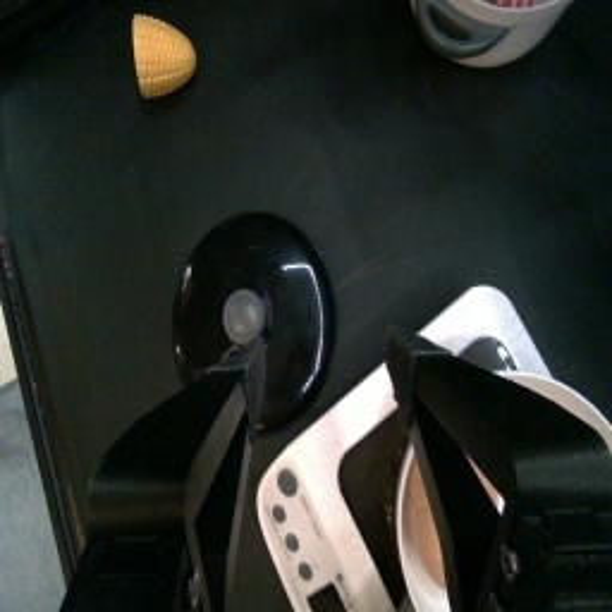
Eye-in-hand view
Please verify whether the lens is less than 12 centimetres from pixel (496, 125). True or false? False.
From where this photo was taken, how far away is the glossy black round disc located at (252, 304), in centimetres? Approx. 23.7 centimetres.
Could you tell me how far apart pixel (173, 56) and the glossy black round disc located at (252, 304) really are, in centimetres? Approx. 15.0 centimetres.
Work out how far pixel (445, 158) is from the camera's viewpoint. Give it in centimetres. Approx. 25.3 centimetres.
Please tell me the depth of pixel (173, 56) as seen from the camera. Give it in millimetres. Approx. 267 millimetres.
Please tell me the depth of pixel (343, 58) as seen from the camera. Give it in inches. Approx. 10.7 inches.
